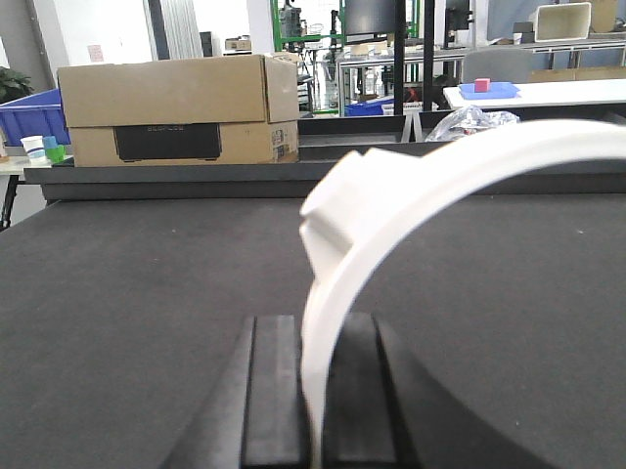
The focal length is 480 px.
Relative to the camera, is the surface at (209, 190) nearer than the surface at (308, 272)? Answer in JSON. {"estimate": false}
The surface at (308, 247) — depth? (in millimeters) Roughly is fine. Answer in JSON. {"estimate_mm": 106}
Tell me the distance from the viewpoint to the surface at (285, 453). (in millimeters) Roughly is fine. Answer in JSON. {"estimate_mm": 72}
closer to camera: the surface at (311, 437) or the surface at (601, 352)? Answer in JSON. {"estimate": "surface at (311, 437)"}
